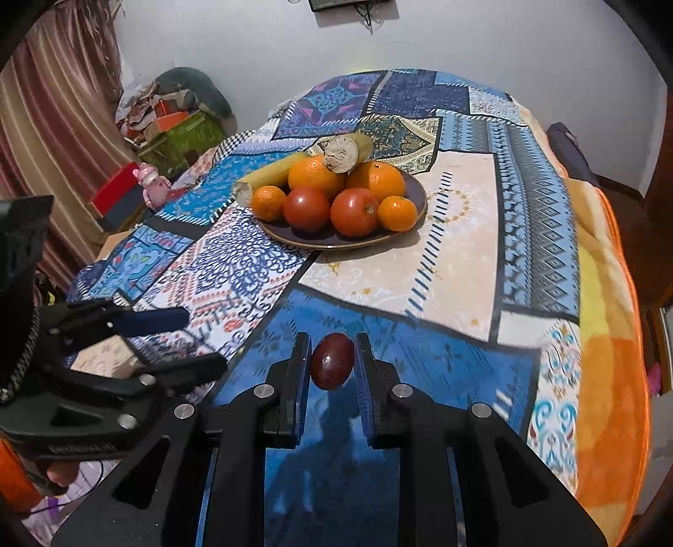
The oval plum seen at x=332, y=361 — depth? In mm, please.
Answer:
Somewhere near 112 millimetres.
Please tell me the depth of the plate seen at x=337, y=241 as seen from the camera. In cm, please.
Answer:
I'd say 24.4 centimetres.
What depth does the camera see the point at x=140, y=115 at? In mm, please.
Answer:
That's 1106 millimetres.
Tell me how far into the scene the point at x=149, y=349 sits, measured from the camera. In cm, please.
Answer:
Estimated at 18.7 centimetres.
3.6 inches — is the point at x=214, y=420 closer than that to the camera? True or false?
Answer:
True.
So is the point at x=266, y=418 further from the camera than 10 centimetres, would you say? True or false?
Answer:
False.
